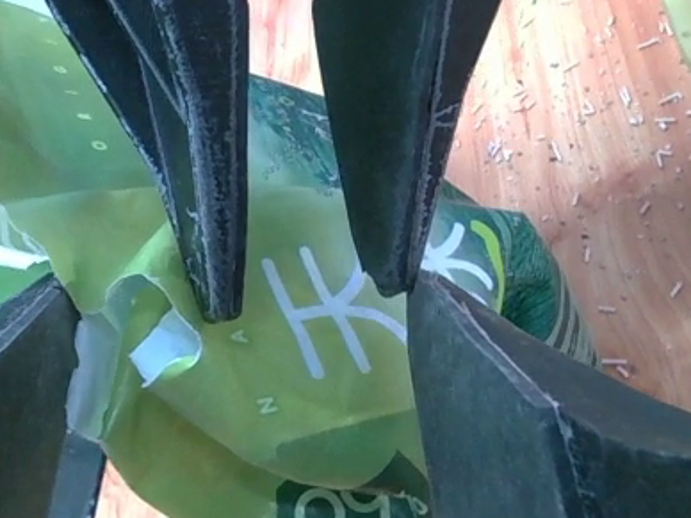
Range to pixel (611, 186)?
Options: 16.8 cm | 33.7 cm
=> 33.7 cm
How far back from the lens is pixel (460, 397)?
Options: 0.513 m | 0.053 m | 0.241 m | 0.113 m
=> 0.113 m
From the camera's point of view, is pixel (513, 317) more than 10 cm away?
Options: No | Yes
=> Yes
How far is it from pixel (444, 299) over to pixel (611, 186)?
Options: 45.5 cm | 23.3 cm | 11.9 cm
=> 23.3 cm
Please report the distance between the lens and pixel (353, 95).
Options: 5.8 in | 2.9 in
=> 5.8 in
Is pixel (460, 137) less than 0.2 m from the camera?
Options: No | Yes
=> No
